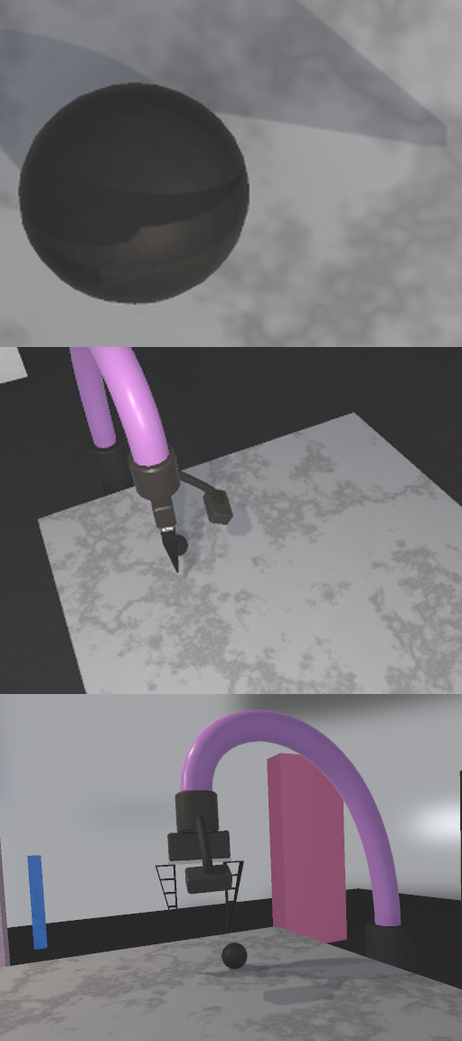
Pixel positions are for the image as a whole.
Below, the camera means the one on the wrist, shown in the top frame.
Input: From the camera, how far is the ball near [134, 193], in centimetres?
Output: 12.9
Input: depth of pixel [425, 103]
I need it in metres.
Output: 0.152
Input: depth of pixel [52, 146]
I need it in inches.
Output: 5.3
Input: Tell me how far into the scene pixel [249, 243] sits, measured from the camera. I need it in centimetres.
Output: 17.7
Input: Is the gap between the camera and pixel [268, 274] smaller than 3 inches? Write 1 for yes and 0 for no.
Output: 0
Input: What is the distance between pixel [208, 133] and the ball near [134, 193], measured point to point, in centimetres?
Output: 1.8
